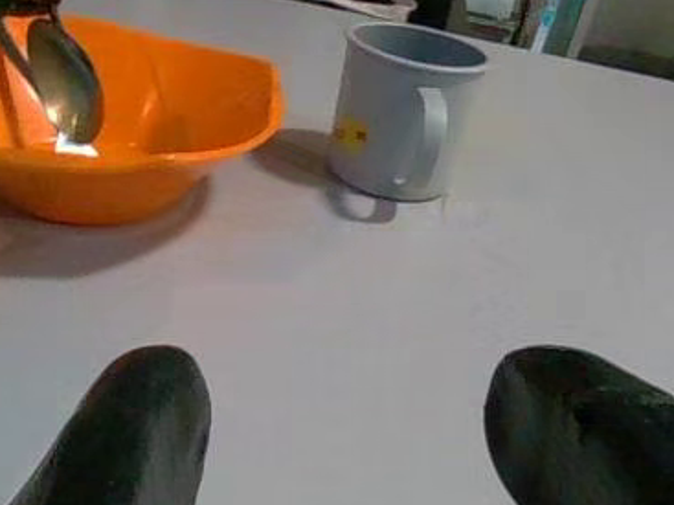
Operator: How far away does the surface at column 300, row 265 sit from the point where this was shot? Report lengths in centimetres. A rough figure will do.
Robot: Close to 36cm.
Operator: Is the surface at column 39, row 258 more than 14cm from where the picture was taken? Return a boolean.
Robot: True
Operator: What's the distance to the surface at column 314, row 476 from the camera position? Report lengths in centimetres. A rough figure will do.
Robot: Its depth is about 24cm.
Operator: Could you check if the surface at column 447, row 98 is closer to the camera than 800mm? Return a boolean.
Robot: True
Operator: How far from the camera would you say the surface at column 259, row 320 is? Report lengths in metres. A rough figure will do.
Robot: I'd say 0.31m.
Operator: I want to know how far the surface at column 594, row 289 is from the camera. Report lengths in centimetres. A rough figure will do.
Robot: Roughly 39cm from the viewpoint.
